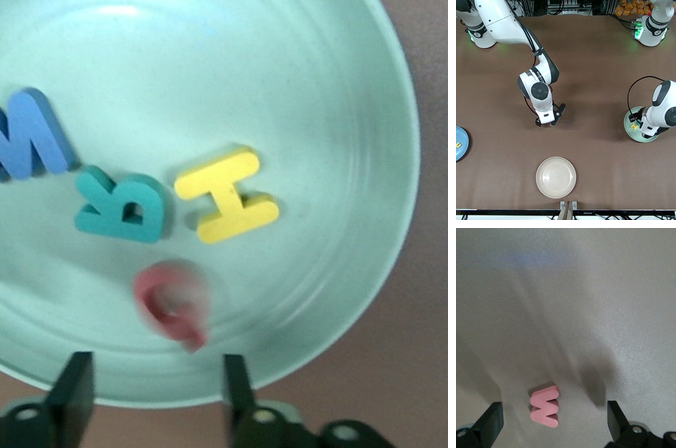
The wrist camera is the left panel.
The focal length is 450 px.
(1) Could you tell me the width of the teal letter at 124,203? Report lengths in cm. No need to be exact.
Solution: 3 cm.
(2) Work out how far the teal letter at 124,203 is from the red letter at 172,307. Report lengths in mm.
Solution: 56 mm.
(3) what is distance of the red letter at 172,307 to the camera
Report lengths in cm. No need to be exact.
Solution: 20 cm.
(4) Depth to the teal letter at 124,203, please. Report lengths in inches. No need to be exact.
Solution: 7 in.
